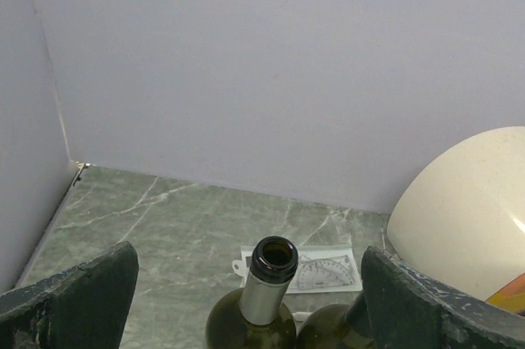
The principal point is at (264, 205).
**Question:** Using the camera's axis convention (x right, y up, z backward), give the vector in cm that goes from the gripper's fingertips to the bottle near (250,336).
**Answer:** (-0.4, -7.9, -13.8)

